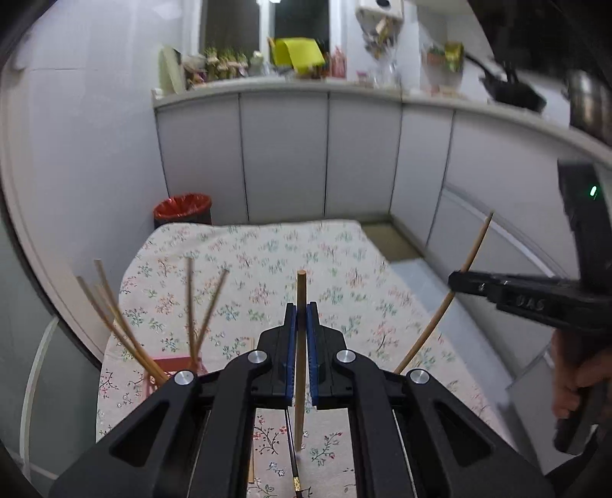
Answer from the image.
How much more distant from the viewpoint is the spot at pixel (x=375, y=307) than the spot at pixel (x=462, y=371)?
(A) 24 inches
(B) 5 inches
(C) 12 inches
B

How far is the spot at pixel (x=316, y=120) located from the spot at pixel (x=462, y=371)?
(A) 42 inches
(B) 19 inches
A

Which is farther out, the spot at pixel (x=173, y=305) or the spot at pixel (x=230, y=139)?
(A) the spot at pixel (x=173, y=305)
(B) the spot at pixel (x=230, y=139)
B

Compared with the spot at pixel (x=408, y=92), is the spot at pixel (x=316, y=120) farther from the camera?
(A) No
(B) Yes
A

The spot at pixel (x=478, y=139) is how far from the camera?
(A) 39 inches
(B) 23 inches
B

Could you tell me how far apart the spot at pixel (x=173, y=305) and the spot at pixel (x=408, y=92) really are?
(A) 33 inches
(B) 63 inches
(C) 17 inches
B

